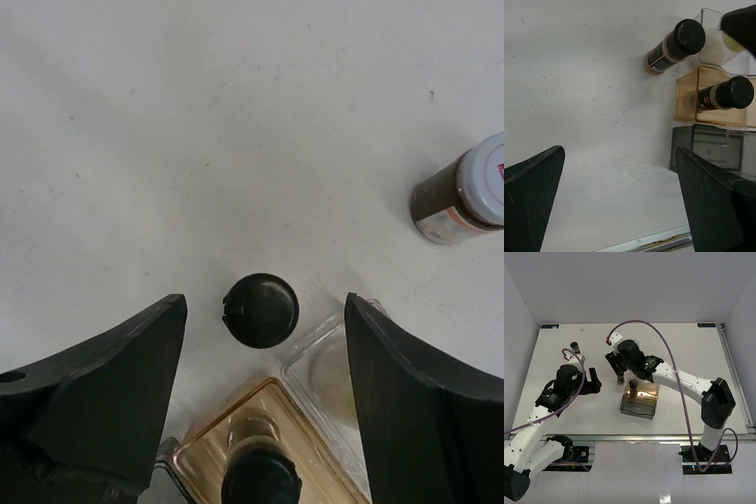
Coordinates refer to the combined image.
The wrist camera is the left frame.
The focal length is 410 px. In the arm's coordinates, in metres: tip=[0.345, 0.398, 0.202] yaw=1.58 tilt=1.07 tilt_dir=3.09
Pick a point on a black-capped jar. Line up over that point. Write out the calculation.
Black-capped jar: pixel (260, 311)
Where the gripper would land: (253, 312)
Error right in the image ≈ 0.004 m
Error up in the image ≈ 0.001 m
Image right, in the arm's axes = (cos(yaw), sin(yaw)) = (cos(1.58), sin(1.58)) = (-0.009, 1.000)
Image up, in the arm's axes = (-sin(yaw), cos(yaw)) = (-1.000, -0.009)
Move = error right · image right + error up · image up = 0.004 · (-0.009, 1.000) + 0.001 · (-1.000, -0.009) = (-0.001, 0.004) m
Target = tip + move = (0.345, 0.398) + (-0.001, 0.004) = (0.344, 0.402) m
Distance to move = √((-0.001)² + 0.004²) = 0.004 m
Lined up already (within 0.02 m)? 0.004 < 0.02, so yes
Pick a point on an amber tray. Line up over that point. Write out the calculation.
Amber tray: pixel (203, 446)
Where the gripper would land: (253, 312)
Error right in the image ≈ -0.027 m
Error up in the image ≈ -0.081 m
Image right, in the arm's axes = (cos(yaw), sin(yaw)) = (cos(1.58), sin(1.58)) = (-0.009, 1.000)
Image up, in the arm's axes = (-sin(yaw), cos(yaw)) = (-1.000, -0.009)
Move = error right · image right + error up · image up = -0.027 · (-0.009, 1.000) + (-0.081) · (-1.000, -0.009) = (0.081, -0.026) m
Target = tip + move = (0.345, 0.398) + (0.081, -0.026) = (0.426, 0.372) m
Distance to move = √(0.081² + (-0.026)²) = 0.085 m
Lined up already (within 0.02 m)? 0.085 ≥ 0.02, so no
